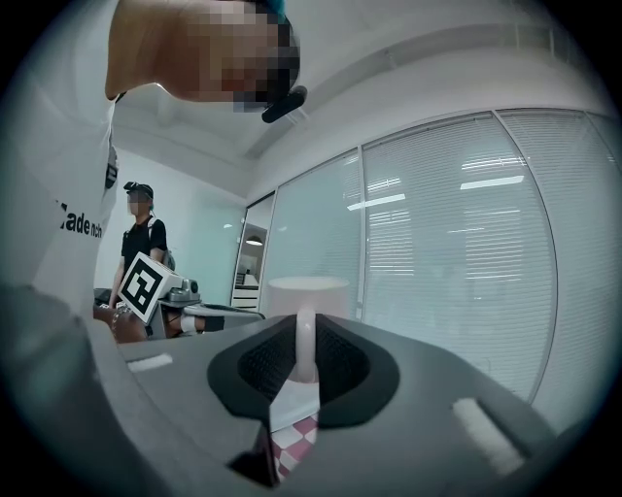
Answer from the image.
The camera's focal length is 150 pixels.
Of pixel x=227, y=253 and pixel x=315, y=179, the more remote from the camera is pixel x=227, y=253.
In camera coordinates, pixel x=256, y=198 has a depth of 2.47 meters.
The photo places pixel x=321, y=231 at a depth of 1.32 meters.
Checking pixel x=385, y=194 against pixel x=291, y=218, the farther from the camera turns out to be pixel x=291, y=218.
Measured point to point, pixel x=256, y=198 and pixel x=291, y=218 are 1.24 meters apart.
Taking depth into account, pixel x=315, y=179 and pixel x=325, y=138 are 0.63 meters apart.
